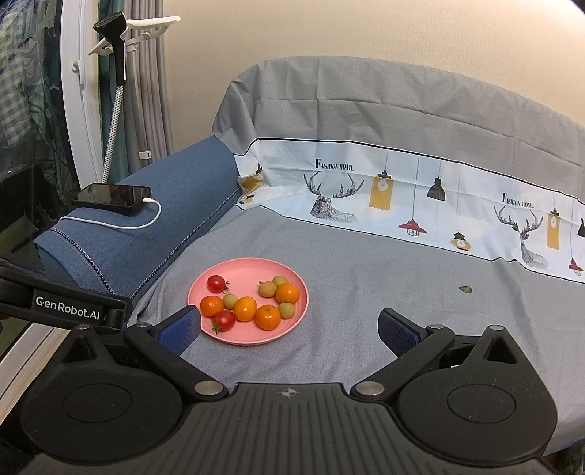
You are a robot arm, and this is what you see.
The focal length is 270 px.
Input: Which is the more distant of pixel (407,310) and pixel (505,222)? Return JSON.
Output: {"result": "pixel (505,222)"}
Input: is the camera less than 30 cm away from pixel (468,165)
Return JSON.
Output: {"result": false}
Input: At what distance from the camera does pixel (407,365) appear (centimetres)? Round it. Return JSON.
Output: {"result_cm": 7}
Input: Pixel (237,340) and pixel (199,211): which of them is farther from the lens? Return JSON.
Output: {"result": "pixel (199,211)"}
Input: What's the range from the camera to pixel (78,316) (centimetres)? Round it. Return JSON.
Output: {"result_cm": 9}
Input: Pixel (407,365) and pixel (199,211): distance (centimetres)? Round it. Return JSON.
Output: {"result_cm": 58}
